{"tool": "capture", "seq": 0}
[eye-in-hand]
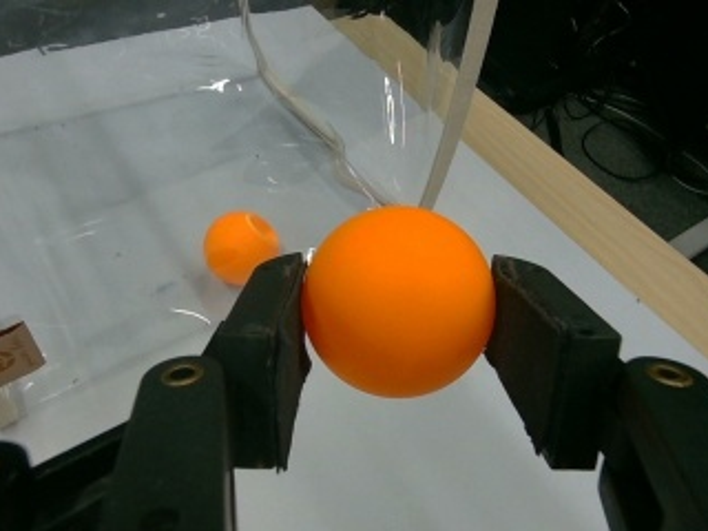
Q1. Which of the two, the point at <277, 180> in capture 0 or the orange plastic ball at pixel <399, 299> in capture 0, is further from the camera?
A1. the point at <277, 180> in capture 0

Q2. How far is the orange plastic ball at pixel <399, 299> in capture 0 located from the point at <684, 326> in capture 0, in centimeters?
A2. 34.1 cm

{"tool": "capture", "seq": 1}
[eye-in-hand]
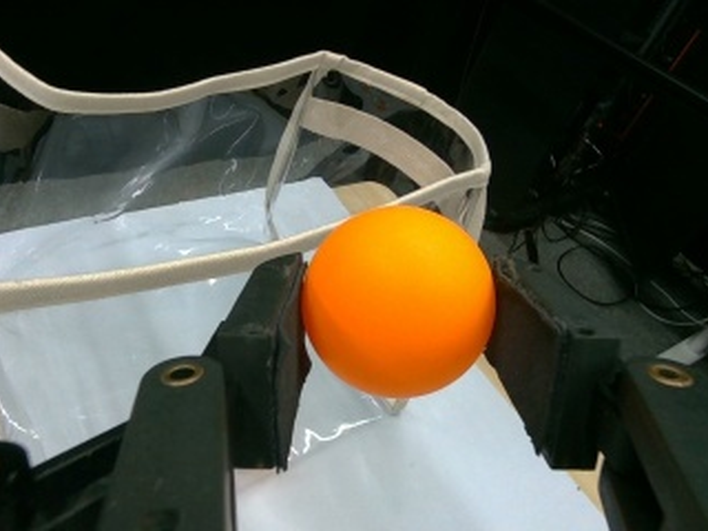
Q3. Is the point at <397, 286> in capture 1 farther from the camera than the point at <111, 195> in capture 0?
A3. no

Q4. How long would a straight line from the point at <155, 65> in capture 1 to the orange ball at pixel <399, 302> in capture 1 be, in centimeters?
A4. 112.6 cm

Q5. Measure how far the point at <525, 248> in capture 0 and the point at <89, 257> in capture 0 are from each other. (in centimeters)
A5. 27.0 cm

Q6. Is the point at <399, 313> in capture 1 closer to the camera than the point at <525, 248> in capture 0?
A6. yes

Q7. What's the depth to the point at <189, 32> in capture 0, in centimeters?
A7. 41.1 cm

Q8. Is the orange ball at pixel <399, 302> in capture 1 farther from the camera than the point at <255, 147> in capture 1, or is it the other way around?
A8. the point at <255, 147> in capture 1

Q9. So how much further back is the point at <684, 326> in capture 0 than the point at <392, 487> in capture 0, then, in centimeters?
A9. 11.0 cm

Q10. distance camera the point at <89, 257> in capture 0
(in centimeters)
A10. 26.8 cm

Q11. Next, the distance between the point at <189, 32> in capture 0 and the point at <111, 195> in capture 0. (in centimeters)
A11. 19.5 cm

